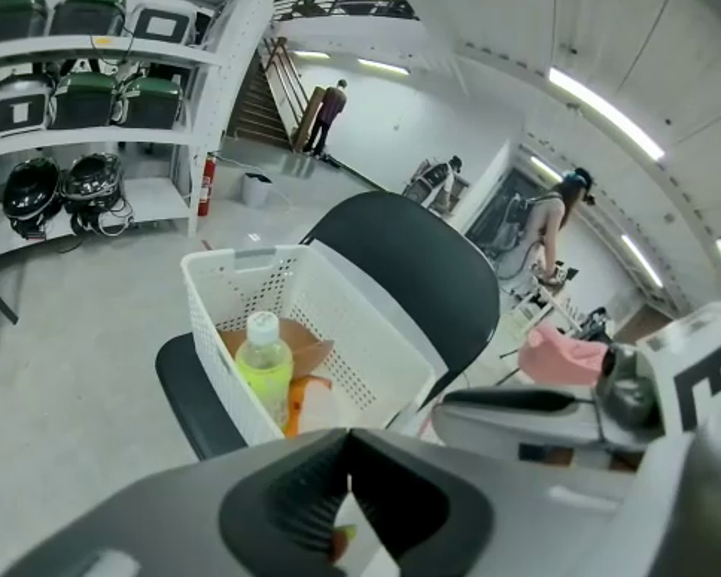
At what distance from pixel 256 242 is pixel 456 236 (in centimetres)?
146.3

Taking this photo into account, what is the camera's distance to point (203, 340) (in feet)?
0.901

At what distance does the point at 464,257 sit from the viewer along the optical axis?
0.419 m

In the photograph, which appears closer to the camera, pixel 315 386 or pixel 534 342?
pixel 315 386

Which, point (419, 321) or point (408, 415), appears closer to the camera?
point (408, 415)

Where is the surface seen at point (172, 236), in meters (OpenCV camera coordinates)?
(-1.148, -0.357, 1.125)

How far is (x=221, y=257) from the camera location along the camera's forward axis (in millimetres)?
309

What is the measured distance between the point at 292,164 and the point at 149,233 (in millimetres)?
2770

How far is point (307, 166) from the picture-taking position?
11.937ft

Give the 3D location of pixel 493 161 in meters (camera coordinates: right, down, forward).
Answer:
(2.224, -2.161, 3.308)

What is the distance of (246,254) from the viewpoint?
1.130 ft

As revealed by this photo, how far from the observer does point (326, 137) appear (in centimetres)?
460.3

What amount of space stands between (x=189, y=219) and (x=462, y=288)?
1.490 metres

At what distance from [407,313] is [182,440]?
0.791 metres

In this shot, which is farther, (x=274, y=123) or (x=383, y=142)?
(x=383, y=142)

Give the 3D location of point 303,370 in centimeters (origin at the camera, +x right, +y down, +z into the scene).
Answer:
(-8.9, 12.8, 32.7)

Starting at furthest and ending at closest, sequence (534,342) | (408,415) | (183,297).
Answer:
1. (534,342)
2. (183,297)
3. (408,415)

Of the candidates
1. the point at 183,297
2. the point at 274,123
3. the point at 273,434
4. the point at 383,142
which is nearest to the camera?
the point at 273,434

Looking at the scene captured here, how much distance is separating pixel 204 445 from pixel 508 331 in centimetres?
342.3

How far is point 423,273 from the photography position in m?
0.440

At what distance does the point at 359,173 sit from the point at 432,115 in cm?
179.9

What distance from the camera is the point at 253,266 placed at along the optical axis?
1.215 ft

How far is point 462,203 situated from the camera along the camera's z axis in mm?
3697
